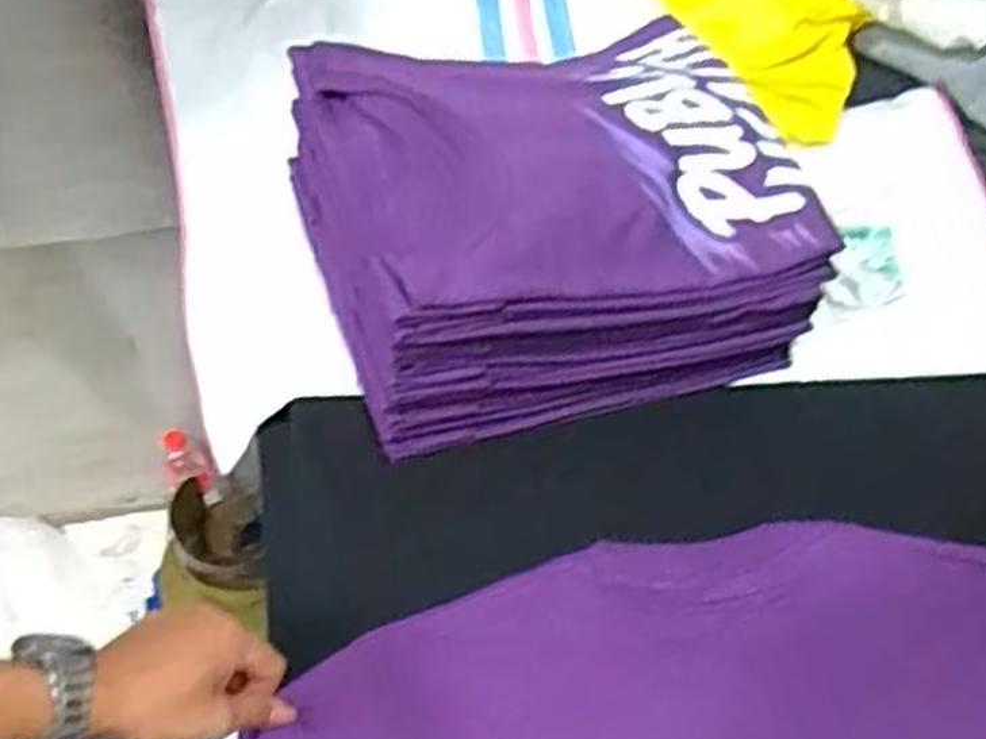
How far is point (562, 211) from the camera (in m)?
0.711
